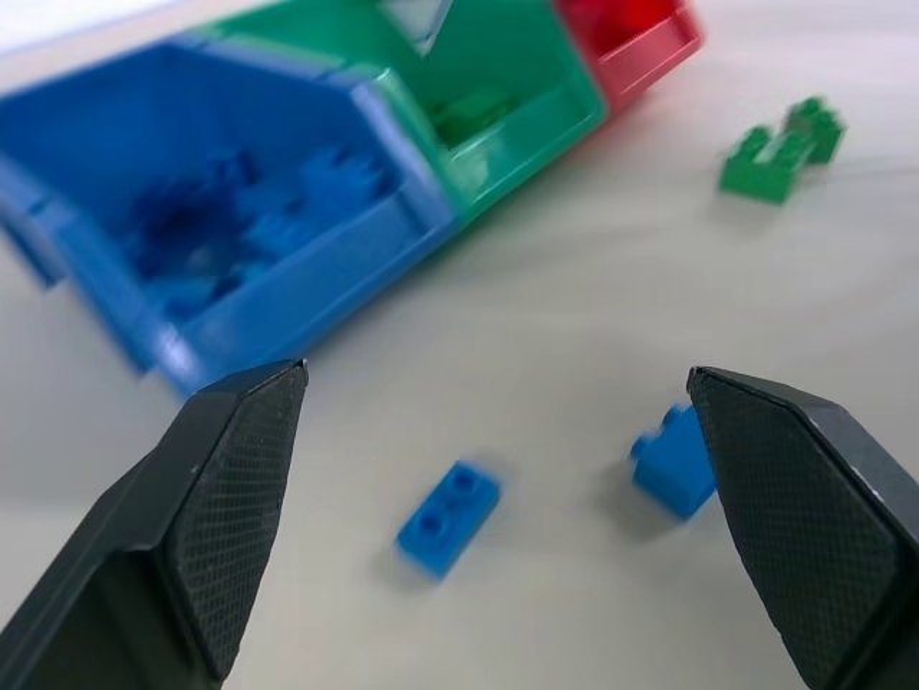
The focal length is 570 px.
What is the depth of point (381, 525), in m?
0.17
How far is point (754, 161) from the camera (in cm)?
27.0
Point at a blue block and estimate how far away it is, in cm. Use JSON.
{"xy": [461, 502], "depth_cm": 16.4}
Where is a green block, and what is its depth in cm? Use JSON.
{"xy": [764, 166], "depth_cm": 26.7}
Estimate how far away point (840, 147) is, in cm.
30.5
